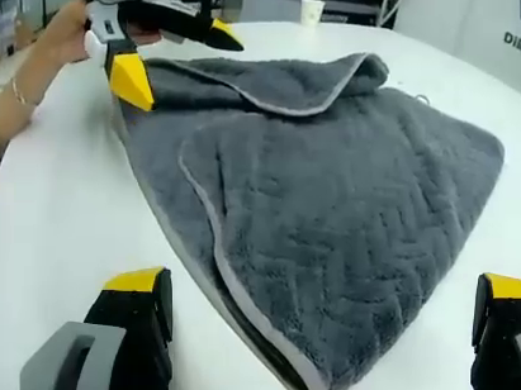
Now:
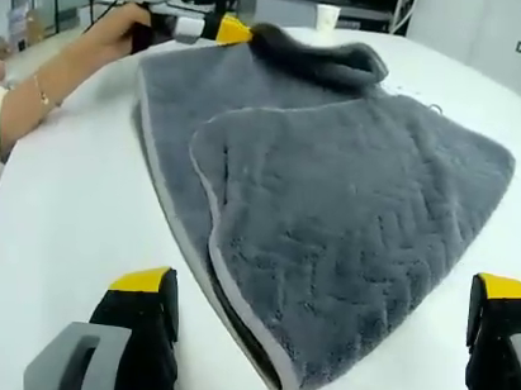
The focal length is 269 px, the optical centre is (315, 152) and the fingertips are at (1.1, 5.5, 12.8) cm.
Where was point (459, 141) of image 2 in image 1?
[448, 130]
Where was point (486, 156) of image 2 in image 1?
[475, 144]
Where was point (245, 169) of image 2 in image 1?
[241, 175]
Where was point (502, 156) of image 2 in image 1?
[492, 144]
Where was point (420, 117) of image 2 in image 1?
[408, 109]
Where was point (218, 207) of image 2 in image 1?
[218, 216]
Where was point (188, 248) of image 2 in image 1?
[188, 259]
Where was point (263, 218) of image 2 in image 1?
[264, 223]
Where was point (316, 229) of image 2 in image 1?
[320, 231]
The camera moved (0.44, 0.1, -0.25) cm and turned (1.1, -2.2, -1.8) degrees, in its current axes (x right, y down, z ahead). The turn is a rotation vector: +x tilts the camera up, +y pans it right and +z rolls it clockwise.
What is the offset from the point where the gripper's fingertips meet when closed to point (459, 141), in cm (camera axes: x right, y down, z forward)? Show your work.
Match in image 1: (448, 130)
Lens distortion: too large to triangulate
Estimated depth ≈ 28.8 cm
Right of the camera ≈ 17.1 cm
Down from the camera ≈ -1.4 cm
Offset = (right, down, depth) - fingertips = (17.1, -1.4, 28.8) - (1.1, 5.5, 12.8) = (16.0, -6.9, 16.0) cm
Between the fingers? no
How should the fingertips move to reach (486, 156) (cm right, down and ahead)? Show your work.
Match in image 1: (475, 144)
Lens distortion: too large to triangulate
Estimated depth ≈ 27.4 cm
Right of the camera ≈ 20.3 cm
Down from the camera ≈ 0.4 cm
Offset = (right, down, depth) - fingertips = (20.3, 0.4, 27.4) - (1.1, 5.5, 12.8) = (19.2, -5.1, 14.6) cm
Between the fingers? no
